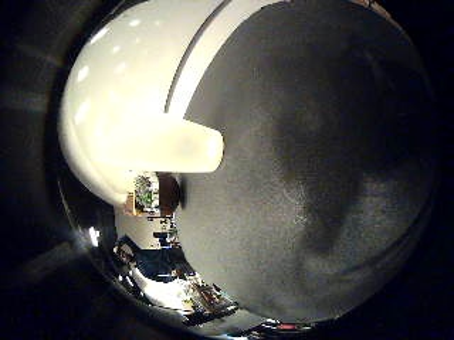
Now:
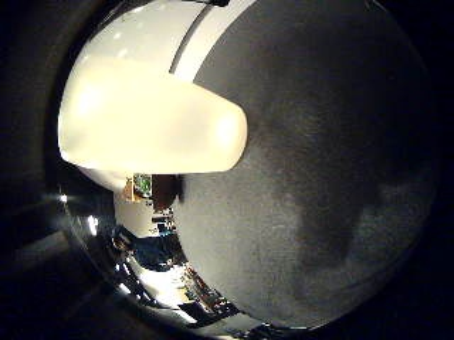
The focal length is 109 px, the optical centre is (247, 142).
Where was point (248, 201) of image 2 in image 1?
[225, 186]
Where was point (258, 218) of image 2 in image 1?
[230, 195]
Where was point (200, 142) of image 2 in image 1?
[197, 153]
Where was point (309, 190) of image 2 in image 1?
[247, 174]
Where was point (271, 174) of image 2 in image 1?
[233, 169]
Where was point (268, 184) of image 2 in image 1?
[232, 174]
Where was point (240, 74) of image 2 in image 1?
[221, 108]
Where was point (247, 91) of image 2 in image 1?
[224, 121]
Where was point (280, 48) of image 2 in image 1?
[241, 93]
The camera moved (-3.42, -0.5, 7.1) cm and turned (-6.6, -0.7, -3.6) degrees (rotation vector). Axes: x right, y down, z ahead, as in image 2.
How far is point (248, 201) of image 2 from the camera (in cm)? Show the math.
In image 1: (225, 186)
Lens distortion: too large to triangulate
Depth by eye ≈ 8.3 cm
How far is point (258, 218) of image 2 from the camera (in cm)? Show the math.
In image 1: (230, 195)
Lens distortion: too large to triangulate
Depth by eye ≈ 7.3 cm
